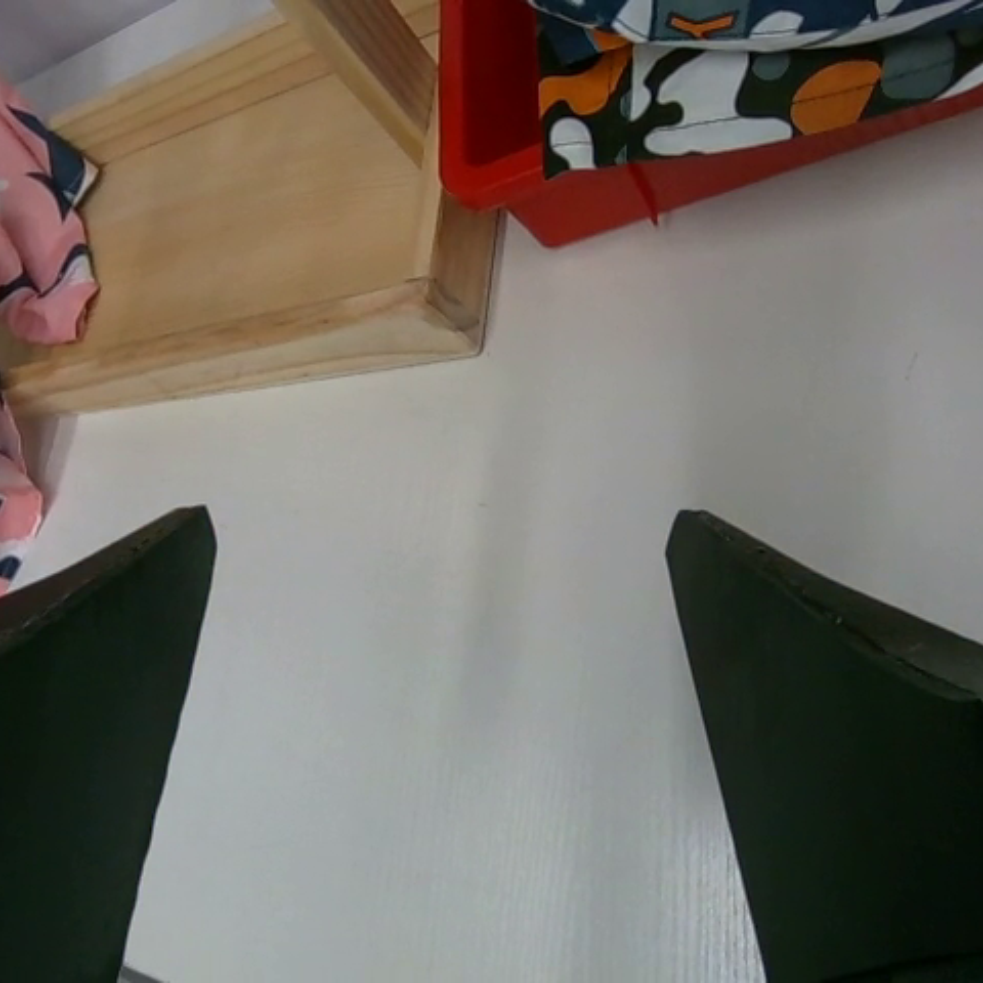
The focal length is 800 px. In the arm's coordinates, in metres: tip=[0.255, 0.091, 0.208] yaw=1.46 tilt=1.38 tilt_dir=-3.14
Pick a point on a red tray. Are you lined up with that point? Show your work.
Red tray: at (492, 158)
Where the gripper would land if lowered straight down: (696, 732)
Error right in the image ≈ -0.033 m
Error up in the image ≈ 0.237 m
Image right, in the arm's axes = (cos(yaw), sin(yaw)) = (cos(1.46), sin(1.46)) = (0.111, 0.994)
Image up, in the arm's axes = (-sin(yaw), cos(yaw)) = (-0.994, 0.111)
Move = error right * image right + error up * image up = -0.033 * (0.111, 0.994) + 0.237 * (-0.994, 0.111) = (-0.239, -0.006) m
Goal = tip + move = (0.255, 0.091) + (-0.239, -0.006) = (0.016, 0.085) m
Distance to move = sqrt((-0.239)^2 + (-0.006)^2) = 0.239 m
Lined up (within 0.02 m)? 0.239 >= 0.02, so no
